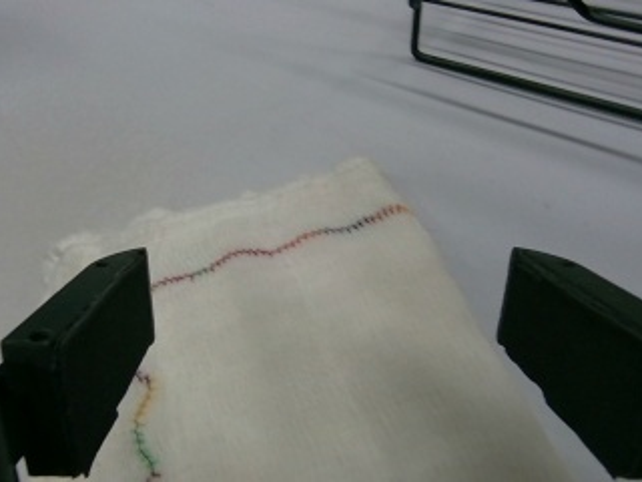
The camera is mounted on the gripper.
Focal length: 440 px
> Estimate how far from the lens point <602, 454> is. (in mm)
About 75 millimeters.
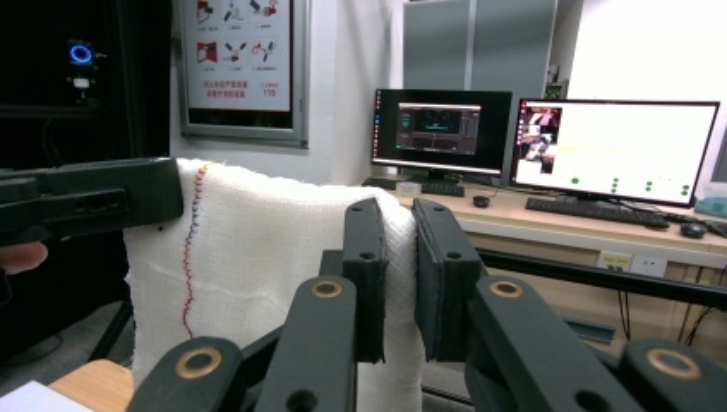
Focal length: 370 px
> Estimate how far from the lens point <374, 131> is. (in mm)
About 1805 millimeters.
